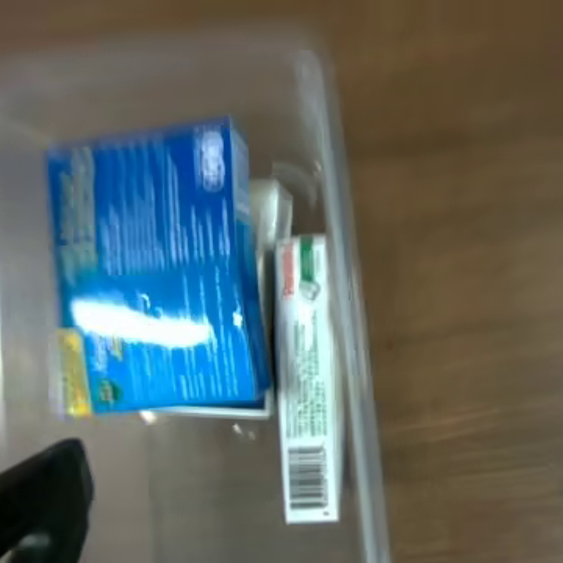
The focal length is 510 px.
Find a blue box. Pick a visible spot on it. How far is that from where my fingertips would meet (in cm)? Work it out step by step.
Where the fingertips would meet: pixel (343, 465), depth ≈ 9.5 cm
Blue box: pixel (158, 315), depth ≈ 20.0 cm
Forward = object depth - fingertip depth = 20.0 - 9.5 = 10.5 cm
Right of the fingertips ≈ -7.3 cm
Down from the fingertips ≈ -2.1 cm
Straight-line distance = sqrt(forward^2 + right^2 + down^2) = sqrt(10.5^2 + (-7.3)^2 + (-2.1)^2) = 13.0 cm
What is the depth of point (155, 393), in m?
0.199
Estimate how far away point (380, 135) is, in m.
0.285
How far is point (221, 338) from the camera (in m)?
0.198
